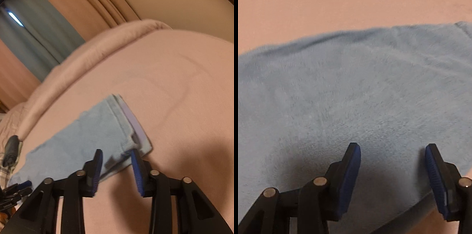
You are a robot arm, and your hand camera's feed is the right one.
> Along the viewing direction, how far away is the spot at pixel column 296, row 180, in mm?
about 116 mm
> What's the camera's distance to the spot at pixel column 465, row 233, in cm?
about 4.2 cm
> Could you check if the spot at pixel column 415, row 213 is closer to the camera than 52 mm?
no
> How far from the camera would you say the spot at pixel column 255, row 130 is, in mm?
about 132 mm
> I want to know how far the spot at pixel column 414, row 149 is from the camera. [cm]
about 12.3 cm
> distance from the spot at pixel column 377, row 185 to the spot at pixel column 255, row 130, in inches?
about 4.2 in
